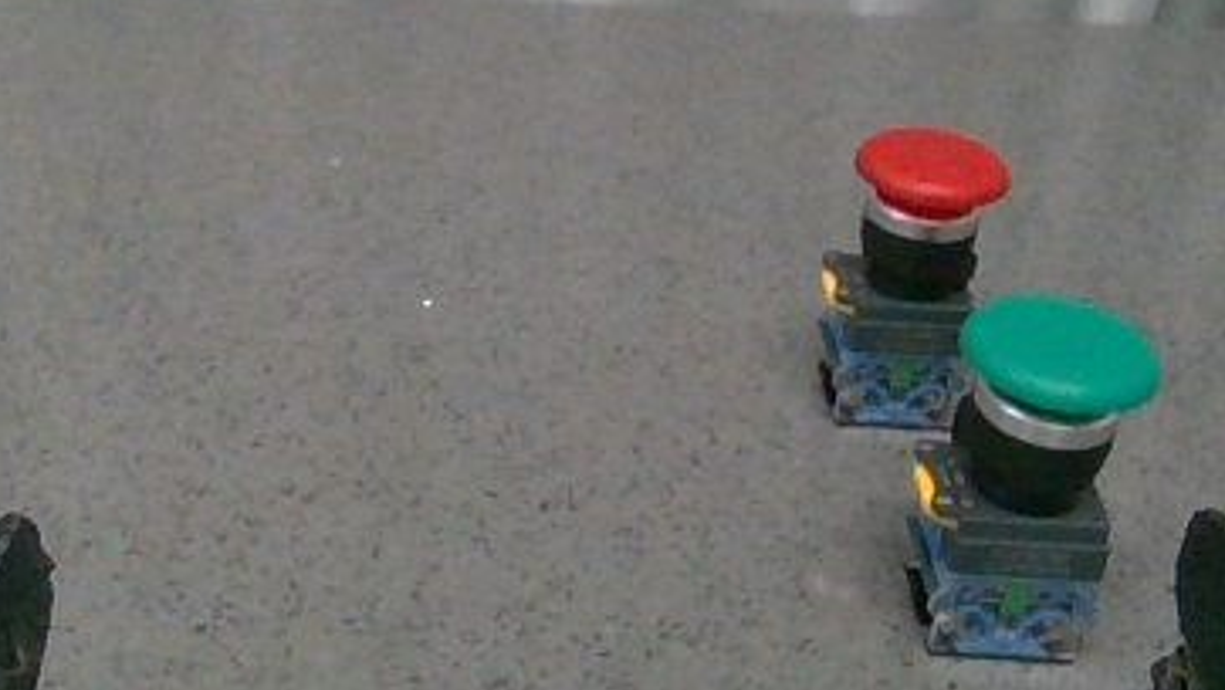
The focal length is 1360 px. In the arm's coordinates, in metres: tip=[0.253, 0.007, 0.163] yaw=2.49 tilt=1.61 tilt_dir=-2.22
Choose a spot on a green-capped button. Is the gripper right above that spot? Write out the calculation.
Green-capped button: pixel (1060, 353)
Going straight down, the gripper lands: below the picture
Gap right in the picture ≈ 0.112 m
Gap up in the picture ≈ 0.148 m
Picture right, in the arm's axes = (cos(yaw), sin(yaw)) = (cos(2.49), sin(2.49)) = (-0.795, 0.606)
Picture up, in the arm's axes = (-sin(yaw), cos(yaw)) = (-0.606, -0.795)
Move = gap right · picture right + gap up · picture up = 0.112 · (-0.795, 0.606) + 0.148 · (-0.606, -0.795) = (-0.179, -0.050) m
Goal = tip + move = (0.253, 0.007) + (-0.179, -0.050) = (0.074, -0.043) m
Length of the move = √((-0.179)² + (-0.050)²) = 0.186 m
Lined up (within 0.02 m)? 0.186 ≥ 0.02, so no
